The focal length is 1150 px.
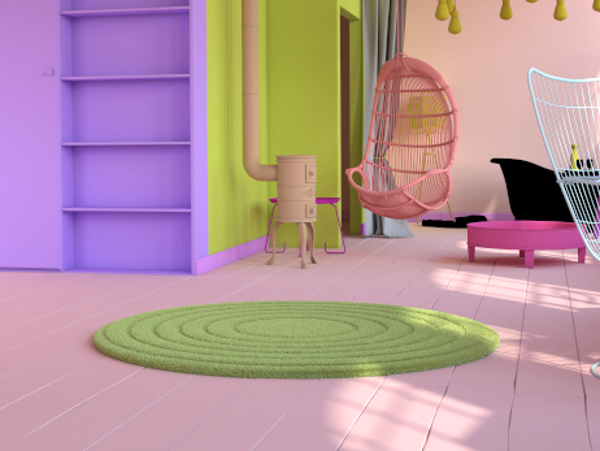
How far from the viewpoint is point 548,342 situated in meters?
5.43

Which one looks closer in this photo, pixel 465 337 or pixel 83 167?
pixel 465 337

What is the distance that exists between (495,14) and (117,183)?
6015 millimetres

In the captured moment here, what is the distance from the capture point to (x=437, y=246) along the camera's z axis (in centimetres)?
1021

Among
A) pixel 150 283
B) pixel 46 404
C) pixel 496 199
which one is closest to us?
pixel 46 404

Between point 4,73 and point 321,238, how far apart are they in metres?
3.22

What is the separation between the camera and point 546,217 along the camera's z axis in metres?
11.6

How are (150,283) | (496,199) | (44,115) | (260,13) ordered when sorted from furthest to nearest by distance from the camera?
(496,199), (260,13), (44,115), (150,283)

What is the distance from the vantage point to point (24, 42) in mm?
8142

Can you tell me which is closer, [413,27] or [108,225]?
[108,225]

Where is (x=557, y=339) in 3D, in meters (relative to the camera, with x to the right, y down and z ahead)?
(1.20, 0.53, 5.51)

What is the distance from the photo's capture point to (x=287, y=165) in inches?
335

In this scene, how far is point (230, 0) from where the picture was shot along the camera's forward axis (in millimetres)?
8845

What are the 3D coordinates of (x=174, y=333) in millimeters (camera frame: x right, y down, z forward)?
(-581, 498, 5336)

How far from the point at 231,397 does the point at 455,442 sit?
0.96 metres

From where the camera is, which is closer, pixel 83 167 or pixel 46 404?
pixel 46 404

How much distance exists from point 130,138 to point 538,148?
594 centimetres

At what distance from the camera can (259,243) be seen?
32.1ft

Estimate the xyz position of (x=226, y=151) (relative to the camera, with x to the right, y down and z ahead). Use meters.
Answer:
(-0.56, -0.57, 8.78)

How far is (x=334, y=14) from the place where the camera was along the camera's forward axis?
9900mm

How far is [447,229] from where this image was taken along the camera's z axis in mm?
12092

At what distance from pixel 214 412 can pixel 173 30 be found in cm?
467

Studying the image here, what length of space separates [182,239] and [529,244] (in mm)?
2504
